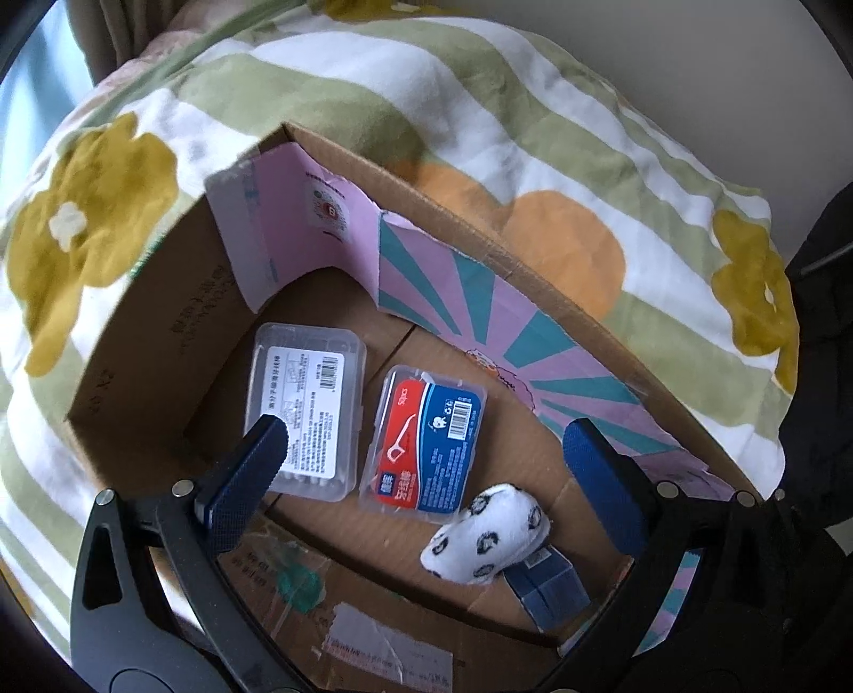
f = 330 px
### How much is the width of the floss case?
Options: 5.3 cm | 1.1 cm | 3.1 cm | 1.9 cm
5.3 cm

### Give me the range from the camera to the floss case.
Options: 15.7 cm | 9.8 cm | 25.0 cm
15.7 cm

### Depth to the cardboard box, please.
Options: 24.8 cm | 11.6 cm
11.6 cm

